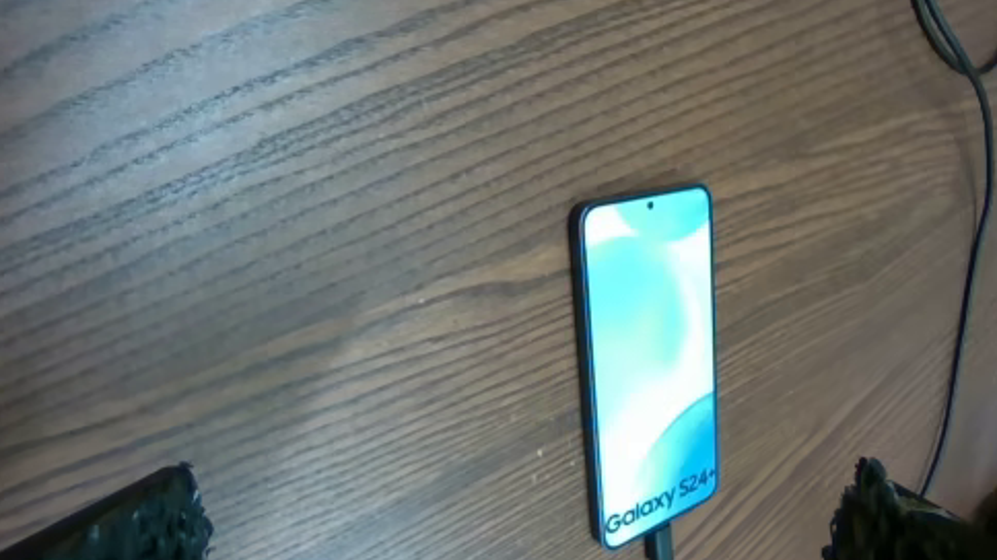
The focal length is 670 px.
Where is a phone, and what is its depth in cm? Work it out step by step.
Position in the image: (643, 235)
Opposite edges: (640, 193), (649, 529)
Span in pixels = √((649 - 640)² + (529 - 193)²) = 336 px
Physical span ≈ 15.5 cm
Distance from the camera = focal length · physical span / span in pixels = 670 · 15.5 / 336 = 30.9 cm
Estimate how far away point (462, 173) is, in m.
0.24
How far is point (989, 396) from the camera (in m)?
0.53
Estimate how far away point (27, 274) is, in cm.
17.3
